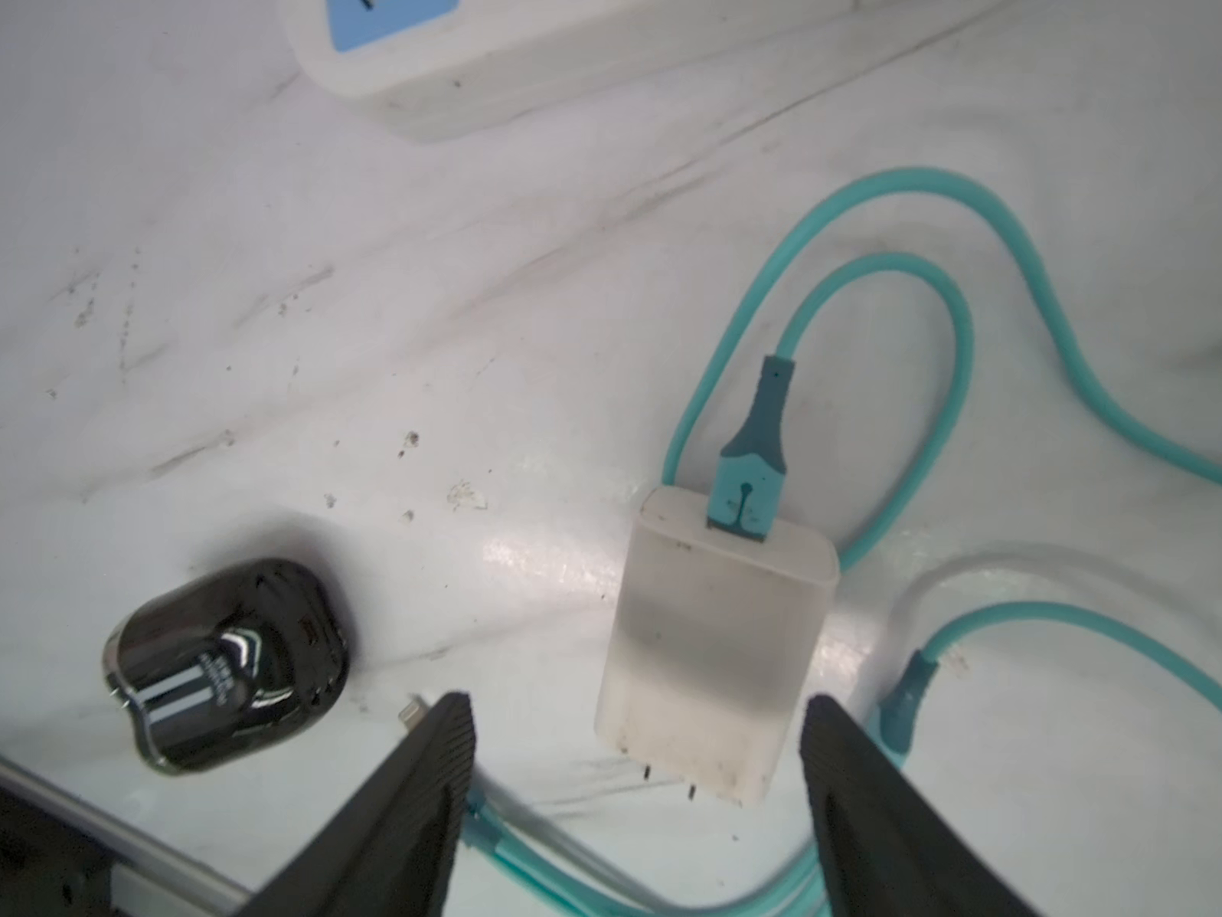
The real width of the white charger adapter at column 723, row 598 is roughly 40 mm.
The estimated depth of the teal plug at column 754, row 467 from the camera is 107 mm.
